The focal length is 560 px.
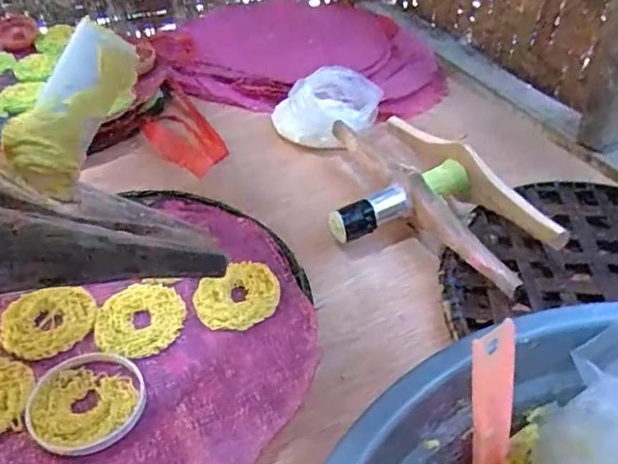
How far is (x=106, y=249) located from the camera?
219 millimetres

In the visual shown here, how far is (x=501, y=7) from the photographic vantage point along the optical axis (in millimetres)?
992

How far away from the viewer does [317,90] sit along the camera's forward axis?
0.70 metres

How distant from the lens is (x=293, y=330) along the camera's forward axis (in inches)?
19.52

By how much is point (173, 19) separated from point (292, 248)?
2.759 ft

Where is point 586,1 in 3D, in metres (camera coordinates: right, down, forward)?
(0.426, -0.354, 0.856)

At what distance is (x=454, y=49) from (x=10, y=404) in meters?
0.92

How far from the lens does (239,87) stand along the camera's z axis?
81.7cm

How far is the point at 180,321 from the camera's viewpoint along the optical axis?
1.682 feet

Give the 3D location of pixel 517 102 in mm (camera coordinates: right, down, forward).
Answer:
(352, -219, 943)

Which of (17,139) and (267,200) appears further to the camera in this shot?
(267,200)

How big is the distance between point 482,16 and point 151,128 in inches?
25.80

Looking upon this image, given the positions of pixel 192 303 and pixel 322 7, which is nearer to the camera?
pixel 192 303

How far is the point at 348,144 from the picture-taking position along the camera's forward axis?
71.5cm

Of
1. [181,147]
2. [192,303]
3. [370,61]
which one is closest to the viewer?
[192,303]

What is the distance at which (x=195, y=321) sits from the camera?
0.51 m

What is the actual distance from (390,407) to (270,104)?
0.59 meters

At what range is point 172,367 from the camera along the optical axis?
481mm

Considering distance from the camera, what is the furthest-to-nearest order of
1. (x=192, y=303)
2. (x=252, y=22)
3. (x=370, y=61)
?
(x=252, y=22) > (x=370, y=61) > (x=192, y=303)

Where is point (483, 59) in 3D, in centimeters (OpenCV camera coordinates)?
(32.0, -31.5, 102.3)

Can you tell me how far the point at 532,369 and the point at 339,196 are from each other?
1.146 feet

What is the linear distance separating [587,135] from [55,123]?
0.75m

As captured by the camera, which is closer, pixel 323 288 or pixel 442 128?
pixel 323 288
